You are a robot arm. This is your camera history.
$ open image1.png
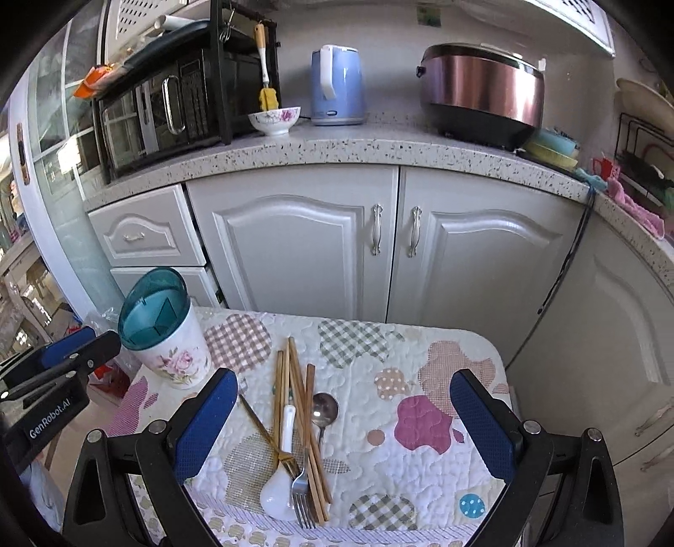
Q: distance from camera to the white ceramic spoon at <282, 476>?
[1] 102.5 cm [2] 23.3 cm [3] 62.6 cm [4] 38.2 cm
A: 2
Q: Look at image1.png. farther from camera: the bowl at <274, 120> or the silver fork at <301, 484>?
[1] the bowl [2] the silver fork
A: 1
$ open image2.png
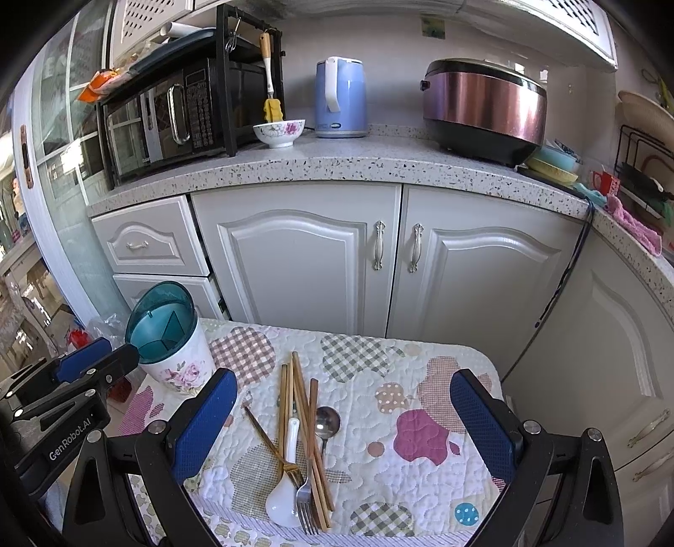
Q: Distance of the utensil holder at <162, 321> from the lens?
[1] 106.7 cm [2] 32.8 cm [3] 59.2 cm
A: 2
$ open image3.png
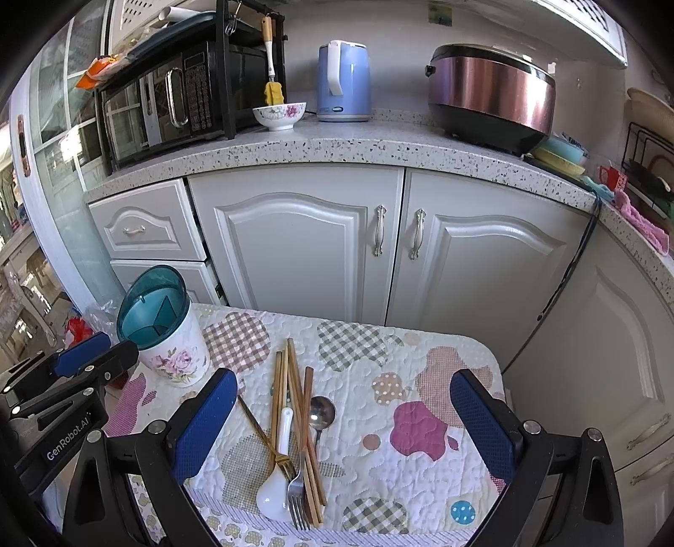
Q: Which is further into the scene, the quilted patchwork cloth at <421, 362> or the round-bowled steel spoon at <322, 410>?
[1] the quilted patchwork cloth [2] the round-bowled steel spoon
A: 1
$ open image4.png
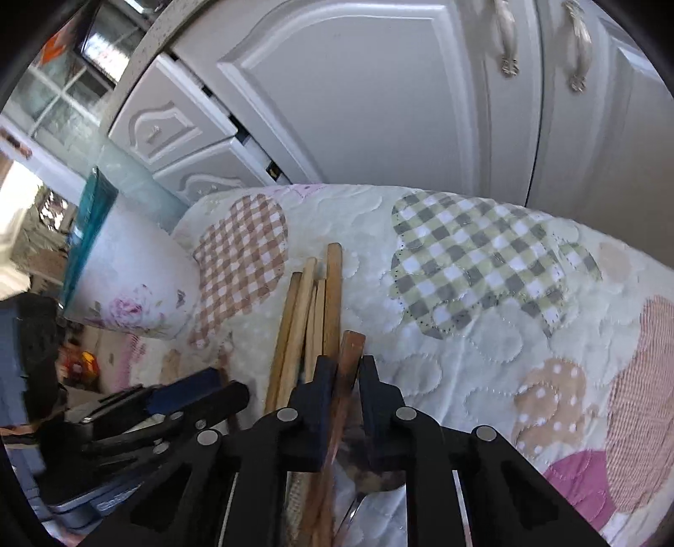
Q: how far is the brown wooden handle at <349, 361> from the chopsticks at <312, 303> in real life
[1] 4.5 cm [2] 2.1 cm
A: 1
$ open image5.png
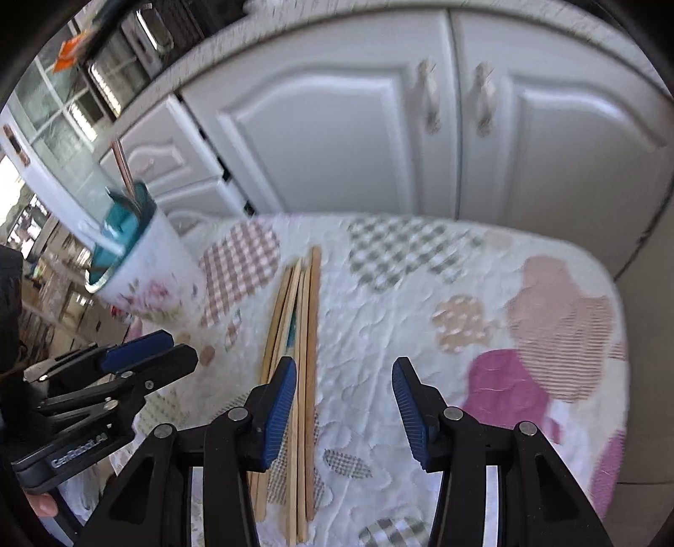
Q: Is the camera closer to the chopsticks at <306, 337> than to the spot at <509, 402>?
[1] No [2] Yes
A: 1
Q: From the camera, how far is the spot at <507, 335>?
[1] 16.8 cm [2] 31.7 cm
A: 1
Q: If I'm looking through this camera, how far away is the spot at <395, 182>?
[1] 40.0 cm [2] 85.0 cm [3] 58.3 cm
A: 1
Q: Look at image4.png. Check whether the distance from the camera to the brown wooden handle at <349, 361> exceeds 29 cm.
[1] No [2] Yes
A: 1
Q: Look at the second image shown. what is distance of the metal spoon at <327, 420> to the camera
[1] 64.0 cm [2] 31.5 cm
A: 2
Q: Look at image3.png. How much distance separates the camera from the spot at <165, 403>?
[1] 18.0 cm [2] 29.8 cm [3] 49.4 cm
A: 2
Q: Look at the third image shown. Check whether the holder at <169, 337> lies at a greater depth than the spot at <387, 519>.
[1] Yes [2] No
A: 1
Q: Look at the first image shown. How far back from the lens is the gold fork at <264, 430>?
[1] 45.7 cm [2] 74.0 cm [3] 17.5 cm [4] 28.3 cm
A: 4
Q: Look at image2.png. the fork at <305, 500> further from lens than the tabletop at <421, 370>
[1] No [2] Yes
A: 1
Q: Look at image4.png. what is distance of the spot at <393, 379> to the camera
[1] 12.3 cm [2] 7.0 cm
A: 1
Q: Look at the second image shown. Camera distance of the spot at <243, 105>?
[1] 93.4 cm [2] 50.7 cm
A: 2
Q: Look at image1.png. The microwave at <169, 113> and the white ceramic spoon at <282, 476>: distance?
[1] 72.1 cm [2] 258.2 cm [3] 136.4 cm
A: 1
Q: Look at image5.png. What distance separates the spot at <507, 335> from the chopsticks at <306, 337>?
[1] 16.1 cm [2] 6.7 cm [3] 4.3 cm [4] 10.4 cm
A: 1
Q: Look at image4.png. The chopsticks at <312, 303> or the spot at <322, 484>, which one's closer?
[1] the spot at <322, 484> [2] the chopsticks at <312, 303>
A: 1
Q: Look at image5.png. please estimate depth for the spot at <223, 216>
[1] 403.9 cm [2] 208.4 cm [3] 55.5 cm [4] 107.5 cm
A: 3
